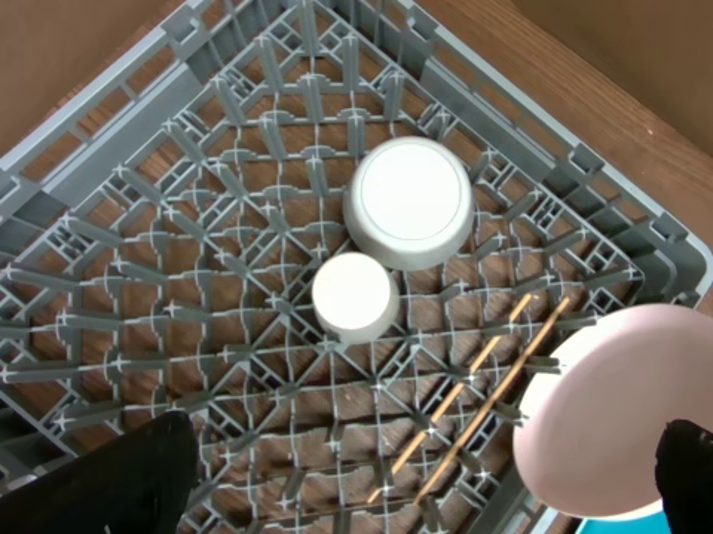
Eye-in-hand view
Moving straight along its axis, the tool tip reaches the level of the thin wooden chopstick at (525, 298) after 34.3 cm.
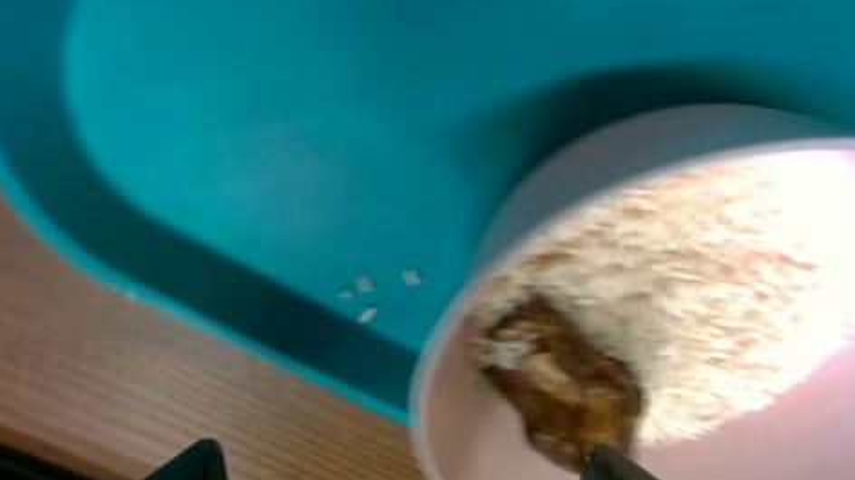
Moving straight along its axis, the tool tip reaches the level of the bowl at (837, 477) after 3.3 cm.
